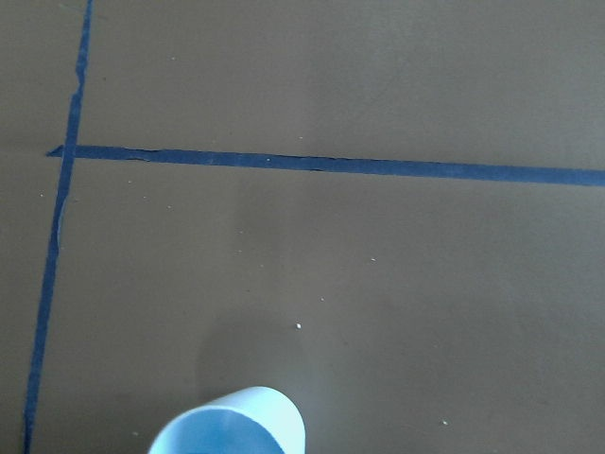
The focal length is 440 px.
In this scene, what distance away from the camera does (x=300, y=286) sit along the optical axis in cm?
29.1

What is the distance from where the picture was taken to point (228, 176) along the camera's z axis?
1.007 ft

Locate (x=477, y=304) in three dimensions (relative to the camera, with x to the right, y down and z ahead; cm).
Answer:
(10.9, 4.9, 27.3)

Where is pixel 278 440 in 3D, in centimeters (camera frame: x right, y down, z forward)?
(-1.2, 9.9, 20.0)

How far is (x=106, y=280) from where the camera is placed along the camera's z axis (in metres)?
0.312

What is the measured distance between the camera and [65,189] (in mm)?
325

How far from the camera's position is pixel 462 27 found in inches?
11.60

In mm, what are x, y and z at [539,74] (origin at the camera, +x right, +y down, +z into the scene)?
(153, -98, 284)

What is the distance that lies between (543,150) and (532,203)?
3.5 cm

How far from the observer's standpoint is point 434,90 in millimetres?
292

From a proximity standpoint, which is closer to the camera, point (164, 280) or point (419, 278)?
point (419, 278)

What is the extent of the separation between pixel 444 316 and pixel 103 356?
9.18 inches

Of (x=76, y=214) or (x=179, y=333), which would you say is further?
(x=76, y=214)

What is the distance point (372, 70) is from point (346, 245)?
0.122m

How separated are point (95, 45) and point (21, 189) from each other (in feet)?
0.405

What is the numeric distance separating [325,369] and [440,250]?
106mm

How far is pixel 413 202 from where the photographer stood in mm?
286

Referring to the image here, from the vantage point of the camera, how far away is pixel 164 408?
0.966 feet

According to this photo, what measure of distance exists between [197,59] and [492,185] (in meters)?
0.225

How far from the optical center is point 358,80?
301 millimetres

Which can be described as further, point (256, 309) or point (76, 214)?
point (76, 214)
